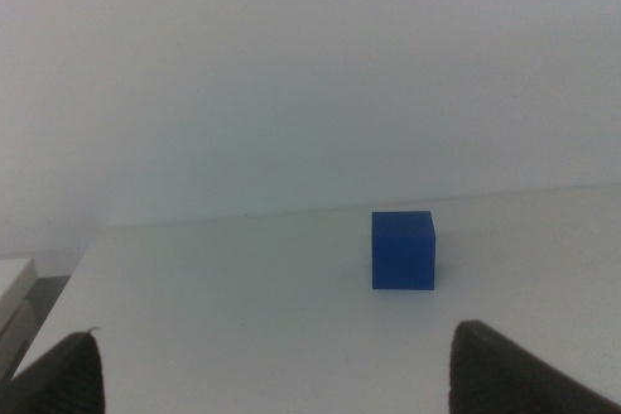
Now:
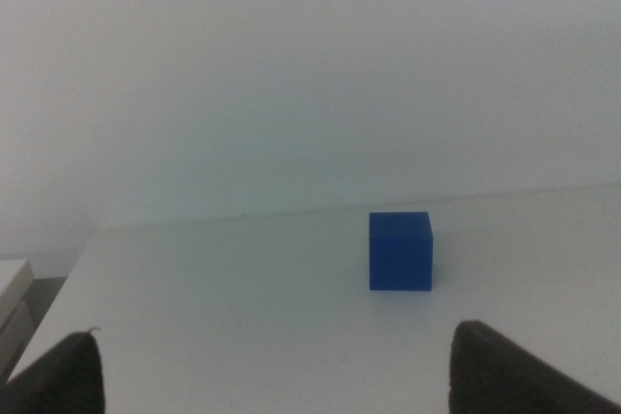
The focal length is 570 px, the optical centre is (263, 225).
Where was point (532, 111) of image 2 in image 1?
[535, 110]
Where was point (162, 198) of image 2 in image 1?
[165, 197]
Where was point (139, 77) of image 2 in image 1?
[142, 77]
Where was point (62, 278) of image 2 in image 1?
[66, 277]
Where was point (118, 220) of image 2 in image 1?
[121, 219]
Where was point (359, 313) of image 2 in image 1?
[361, 312]
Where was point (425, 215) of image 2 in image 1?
[428, 214]
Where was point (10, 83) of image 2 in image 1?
[14, 83]
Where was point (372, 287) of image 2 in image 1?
[375, 286]
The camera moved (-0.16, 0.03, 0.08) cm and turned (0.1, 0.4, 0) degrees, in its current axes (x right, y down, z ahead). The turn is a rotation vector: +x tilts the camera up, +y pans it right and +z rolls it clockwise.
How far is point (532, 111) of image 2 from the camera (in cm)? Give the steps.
Same point in image 1: (535, 110)
Lens distortion: small
With the camera's turn undone = (535, 110) rotated by (-0.1, -0.4, 0) degrees = (530, 111)
Shift in x = 530 − 532 = -2 px, too small to triangulate
Depth by eye ≈ 60.9 cm
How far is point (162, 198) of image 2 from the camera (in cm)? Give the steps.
Same point in image 1: (165, 197)
Lens distortion: small
With the camera's turn undone = (165, 197) rotated by (-0.1, -0.4, 0) degrees = (161, 198)
Shift in x = 161 − 162 = -1 px, too small to triangulate
Depth by eye ≈ 65.8 cm
